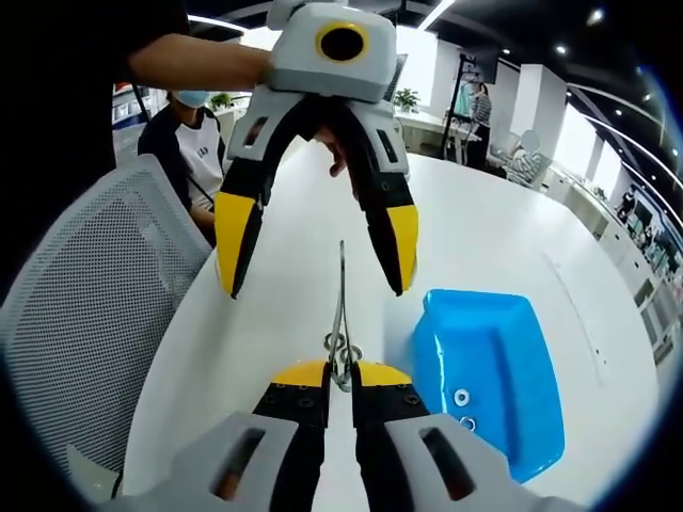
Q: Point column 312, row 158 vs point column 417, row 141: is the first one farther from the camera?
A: No
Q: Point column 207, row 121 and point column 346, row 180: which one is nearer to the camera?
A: point column 346, row 180
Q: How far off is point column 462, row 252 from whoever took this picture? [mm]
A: 296
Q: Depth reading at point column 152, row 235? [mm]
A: 188
